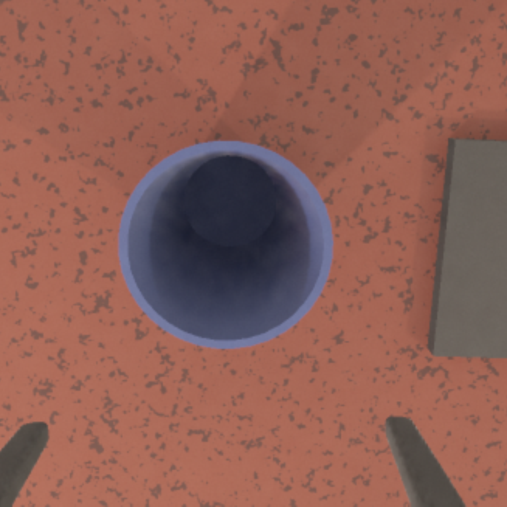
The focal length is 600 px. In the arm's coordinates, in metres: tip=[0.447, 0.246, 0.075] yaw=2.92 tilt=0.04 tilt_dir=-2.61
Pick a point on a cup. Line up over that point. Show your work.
Cup: pixel (225, 244)
Spot straight below the gripper: (229, 242)
Gap right in the picture ≈ -0.002 m
Gap up in the picture ≈ 0.000 m
Picture right, in the arm's axes = (cos(yaw), sin(yaw)) = (cos(2.92), sin(2.92)) = (-0.976, 0.220)
Picture up, in the arm's axes = (-sin(yaw), cos(yaw)) = (-0.220, -0.976)
Move = gap right × picture right + gap up × picture up = -0.002 × (-0.976, 0.220) + 0.000 × (-0.220, -0.976) = (0.002, 0.000) m
Goal = tip + move = (0.447, 0.246) + (0.002, 0.000) = (0.449, 0.246) m
Distance to move = √(0.002² + 0.000²) = 0.002 m
Lined up before the move (within 0.02 m)? 0.002 < 0.02, so yes
